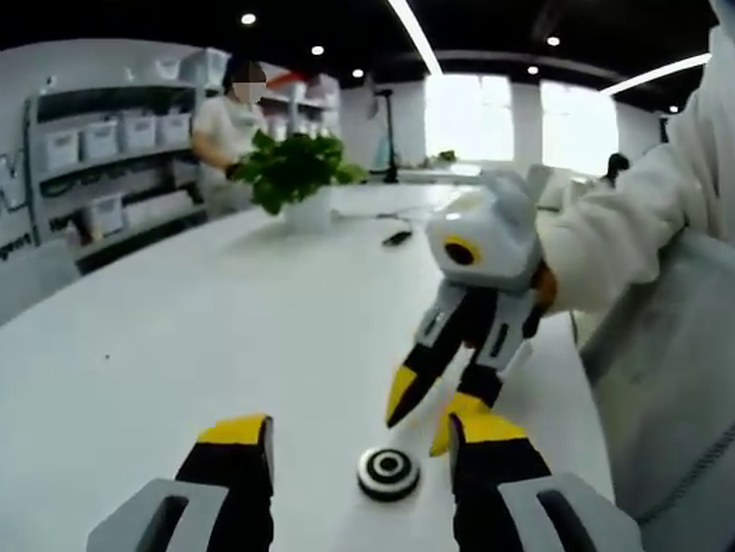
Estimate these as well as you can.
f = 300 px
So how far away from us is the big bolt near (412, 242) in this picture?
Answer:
I can't spot any big bolt.
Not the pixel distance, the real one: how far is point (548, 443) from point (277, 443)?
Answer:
Approx. 9 inches.
